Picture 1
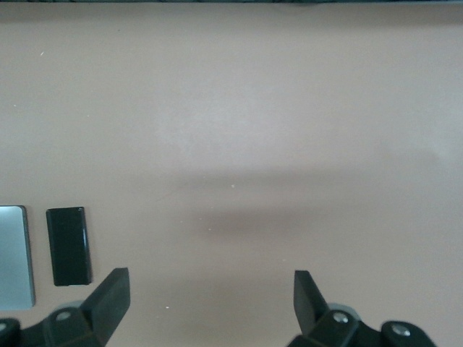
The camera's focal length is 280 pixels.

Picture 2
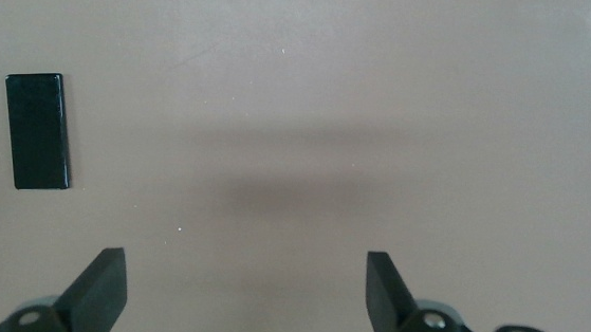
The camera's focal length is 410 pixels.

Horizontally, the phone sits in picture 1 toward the left.
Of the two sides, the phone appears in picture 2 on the left.
